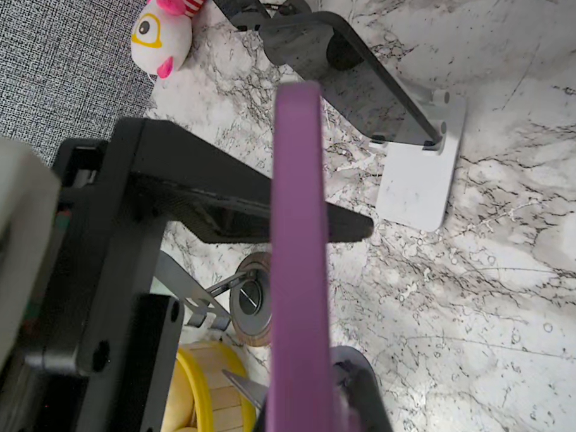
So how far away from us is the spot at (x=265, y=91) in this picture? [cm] 53.3
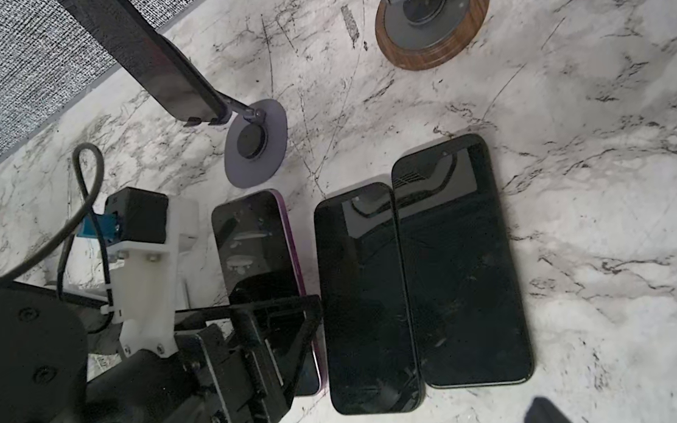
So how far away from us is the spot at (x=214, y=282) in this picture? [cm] 39.5
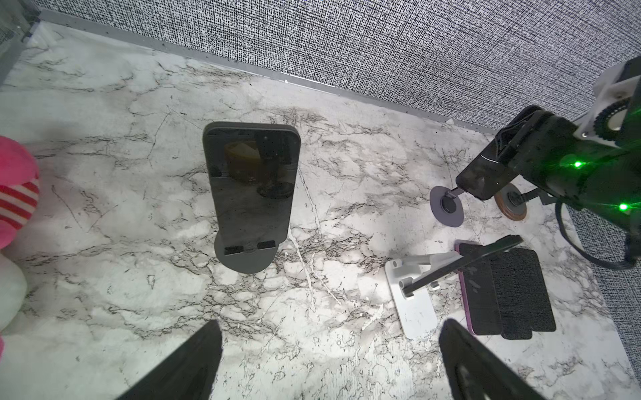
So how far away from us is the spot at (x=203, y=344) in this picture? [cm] 8.2
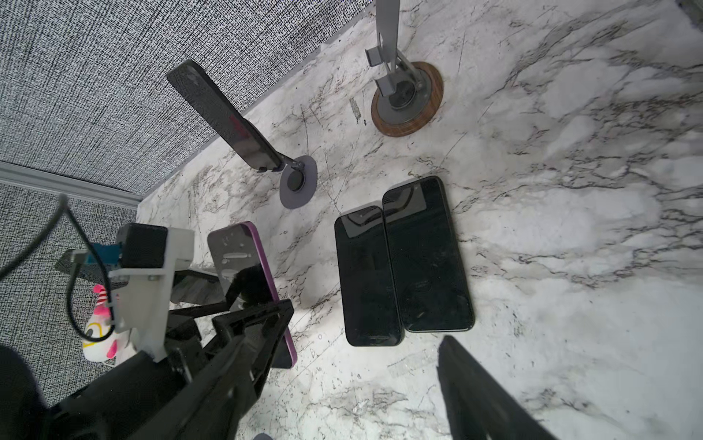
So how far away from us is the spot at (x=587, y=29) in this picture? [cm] 22.5
